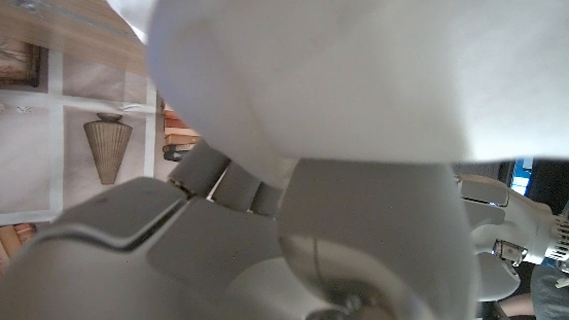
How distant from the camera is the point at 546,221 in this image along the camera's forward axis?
0.242 m

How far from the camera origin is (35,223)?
17.13 inches

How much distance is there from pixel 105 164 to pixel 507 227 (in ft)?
2.175

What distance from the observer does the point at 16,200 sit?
41.7cm

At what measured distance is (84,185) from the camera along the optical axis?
1.532ft

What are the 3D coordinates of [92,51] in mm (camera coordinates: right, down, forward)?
(-303, -157, 366)

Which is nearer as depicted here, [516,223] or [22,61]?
[516,223]

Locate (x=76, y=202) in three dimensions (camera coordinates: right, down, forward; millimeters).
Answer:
(-412, 77, 463)

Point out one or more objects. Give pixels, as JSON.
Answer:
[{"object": "cloth", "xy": [368, 58]}]

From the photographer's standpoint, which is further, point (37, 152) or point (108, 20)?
point (37, 152)

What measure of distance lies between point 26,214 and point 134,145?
7.97 inches

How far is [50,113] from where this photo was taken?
1.383ft

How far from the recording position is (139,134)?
509mm

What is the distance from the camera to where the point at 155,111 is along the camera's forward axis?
51.9 cm

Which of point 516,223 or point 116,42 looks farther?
point 116,42

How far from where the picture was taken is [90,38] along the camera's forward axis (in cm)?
30.4

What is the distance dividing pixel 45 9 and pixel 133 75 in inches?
10.16

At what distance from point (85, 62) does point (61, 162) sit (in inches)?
7.11
